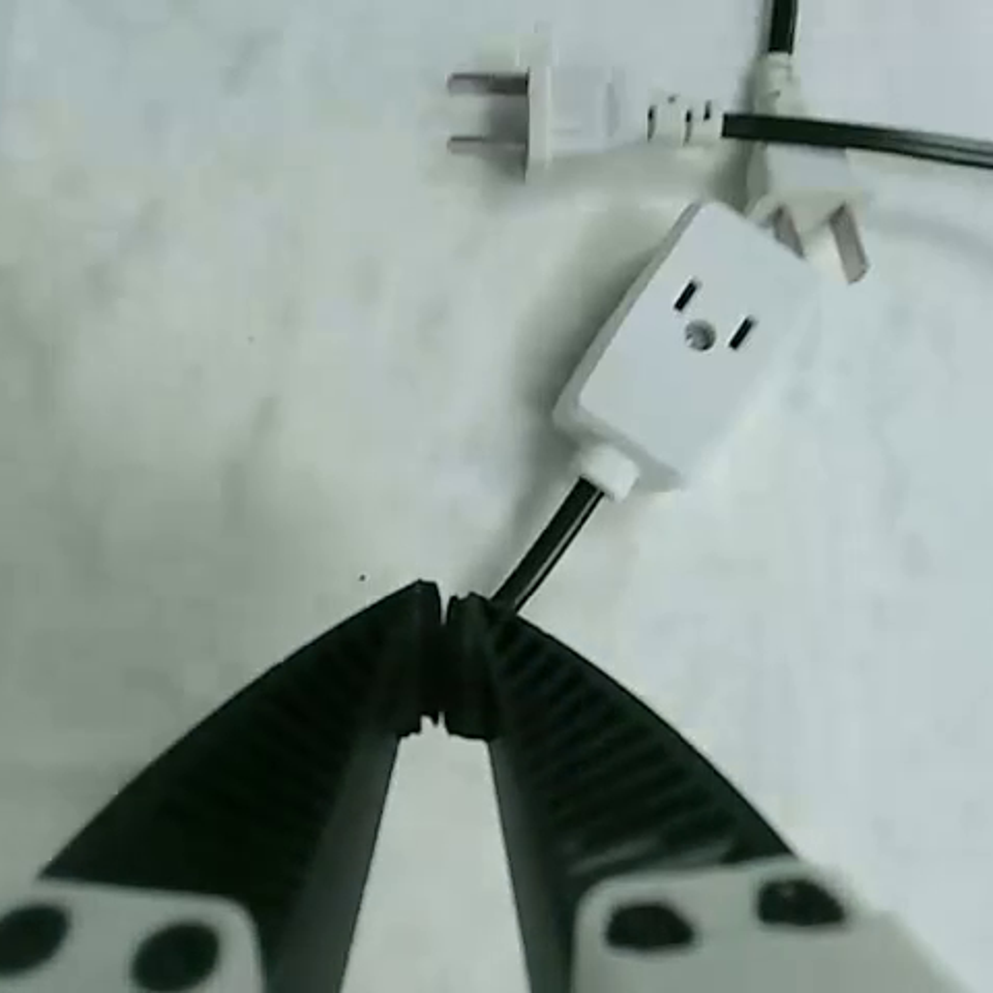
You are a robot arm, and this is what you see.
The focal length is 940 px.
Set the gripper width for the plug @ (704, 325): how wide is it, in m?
0.029 m
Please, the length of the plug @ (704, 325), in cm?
5.6 cm
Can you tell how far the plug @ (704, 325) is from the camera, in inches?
6.9 in
